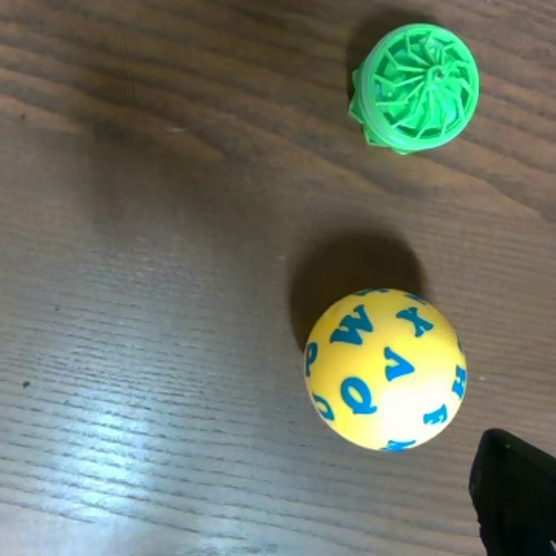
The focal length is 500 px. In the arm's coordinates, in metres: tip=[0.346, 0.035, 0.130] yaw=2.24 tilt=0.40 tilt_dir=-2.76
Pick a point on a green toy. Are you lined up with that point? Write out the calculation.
Green toy: at (416, 77)
Where the gripper would land: (188, 330)
Error right in the image ≈ 0.091 m
Error up in the image ≈ 0.109 m
Image right, in the arm's axes = (cos(yaw), sin(yaw)) = (cos(2.24), sin(2.24)) = (-0.620, 0.784)
Image up, in the arm's axes = (-sin(yaw), cos(yaw)) = (-0.784, -0.620)
Move = error right * image right + error up * image up = 0.091 * (-0.620, 0.784) + 0.109 * (-0.784, -0.620) = (-0.142, 0.004) m
Target = tip + move = (0.346, 0.035) + (-0.142, 0.004) = (0.204, 0.039) m
Length of the move = sqrt((-0.142)^2 + 0.004^2) = 0.142 m
Lined up (within 0.02 m)? 0.142 >= 0.02, so no
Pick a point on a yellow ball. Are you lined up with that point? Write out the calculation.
Yellow ball: at (385, 360)
Where the gripper would land: (188, 330)
Error right in the image ≈ 0.069 m
Error up in the image ≈ -0.002 m
Image right, in the arm's axes = (cos(yaw), sin(yaw)) = (cos(2.24), sin(2.24)) = (-0.620, 0.784)
Image up, in the arm's axes = (-sin(yaw), cos(yaw)) = (-0.784, -0.620)
Move = error right * image right + error up * image up = 0.069 * (-0.620, 0.784) + (-0.002) * (-0.784, -0.620) = (-0.041, 0.055) m
Target = tip + move = (0.346, 0.035) + (-0.041, 0.055) = (0.305, 0.090) m
Length of the move = sqrt((-0.041)^2 + 0.055^2) = 0.069 m
Lined up (within 0.02 m)? 0.069 >= 0.02, so no
